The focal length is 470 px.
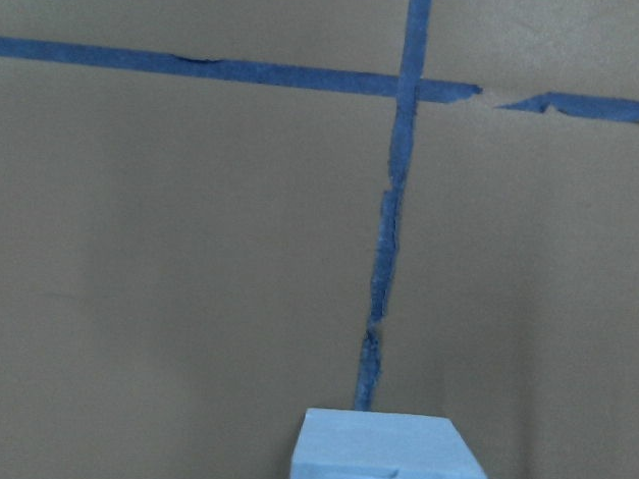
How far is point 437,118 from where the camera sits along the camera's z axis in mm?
209

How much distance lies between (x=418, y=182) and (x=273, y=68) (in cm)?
8.5

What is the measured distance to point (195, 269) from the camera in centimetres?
21.3

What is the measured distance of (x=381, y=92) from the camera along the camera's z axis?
212 millimetres

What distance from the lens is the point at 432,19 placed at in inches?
8.40

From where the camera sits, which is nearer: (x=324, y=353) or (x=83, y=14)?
(x=324, y=353)

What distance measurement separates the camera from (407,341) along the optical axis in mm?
203

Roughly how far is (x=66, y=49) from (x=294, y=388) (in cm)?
19.2

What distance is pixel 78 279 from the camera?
0.217 m

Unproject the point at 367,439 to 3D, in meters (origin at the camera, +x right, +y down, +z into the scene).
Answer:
(0.017, 0.071, 0.167)

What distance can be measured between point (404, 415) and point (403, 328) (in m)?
0.036

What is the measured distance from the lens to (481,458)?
0.646ft

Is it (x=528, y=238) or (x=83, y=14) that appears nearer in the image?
(x=528, y=238)

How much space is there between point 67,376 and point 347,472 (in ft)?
0.462

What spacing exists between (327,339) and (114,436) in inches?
4.11

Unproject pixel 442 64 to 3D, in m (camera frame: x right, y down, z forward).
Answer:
(0.055, -0.079, 0.211)

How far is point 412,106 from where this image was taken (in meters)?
0.211

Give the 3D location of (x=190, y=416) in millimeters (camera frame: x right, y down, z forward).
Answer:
(-57, 78, 208)

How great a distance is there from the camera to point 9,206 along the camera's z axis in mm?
222

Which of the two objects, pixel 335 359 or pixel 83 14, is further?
pixel 83 14

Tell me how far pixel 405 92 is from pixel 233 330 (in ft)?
0.431
